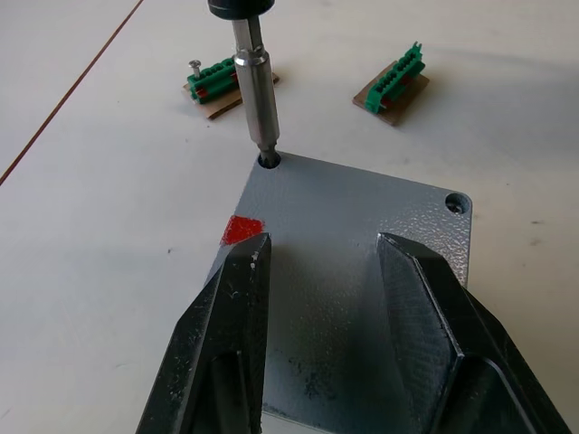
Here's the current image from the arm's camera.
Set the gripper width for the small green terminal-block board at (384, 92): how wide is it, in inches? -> 0.5
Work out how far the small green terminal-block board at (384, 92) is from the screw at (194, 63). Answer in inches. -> 4.0
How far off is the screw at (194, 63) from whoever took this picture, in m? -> 0.185
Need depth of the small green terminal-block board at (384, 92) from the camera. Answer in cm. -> 18.9
